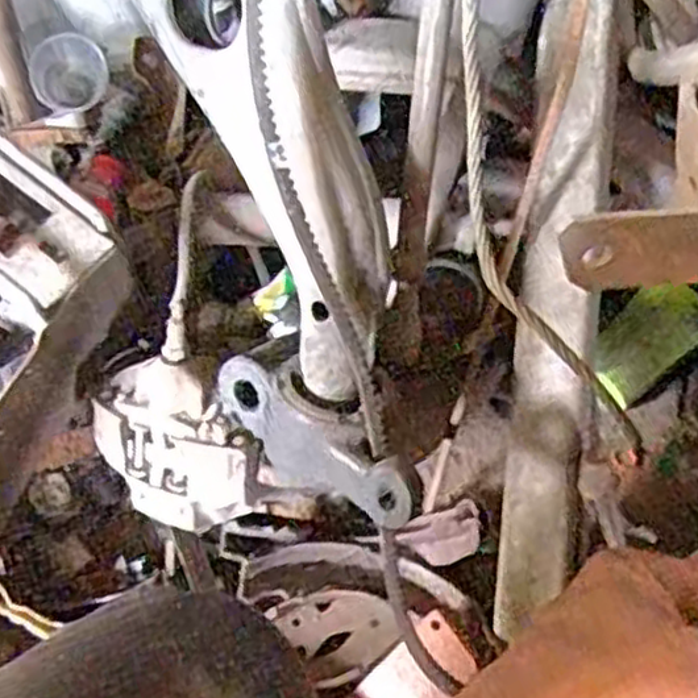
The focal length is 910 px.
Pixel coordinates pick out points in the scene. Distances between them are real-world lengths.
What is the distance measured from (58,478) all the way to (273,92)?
471 mm

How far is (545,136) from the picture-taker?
22.79 inches

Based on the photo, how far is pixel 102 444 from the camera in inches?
26.70

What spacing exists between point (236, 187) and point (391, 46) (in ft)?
0.541

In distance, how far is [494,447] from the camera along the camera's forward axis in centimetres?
83.3

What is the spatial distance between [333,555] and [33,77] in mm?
540

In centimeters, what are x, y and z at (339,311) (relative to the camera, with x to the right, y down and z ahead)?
(-0.6, -2.4, 53.4)

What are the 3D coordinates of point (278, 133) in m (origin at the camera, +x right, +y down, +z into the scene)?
(-0.038, -0.116, 0.472)

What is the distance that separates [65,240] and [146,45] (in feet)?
1.189

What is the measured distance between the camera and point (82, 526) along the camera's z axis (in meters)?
0.829

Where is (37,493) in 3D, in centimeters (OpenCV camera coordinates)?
(-27.0, 12.2, 80.4)

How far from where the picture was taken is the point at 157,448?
2.125ft

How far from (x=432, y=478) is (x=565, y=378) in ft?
0.566

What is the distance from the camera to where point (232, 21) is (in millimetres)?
537

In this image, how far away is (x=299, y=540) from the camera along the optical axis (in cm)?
75.3

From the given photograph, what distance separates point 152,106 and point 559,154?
1.435 ft

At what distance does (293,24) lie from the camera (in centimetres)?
47.1

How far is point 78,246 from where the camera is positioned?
2.046 ft
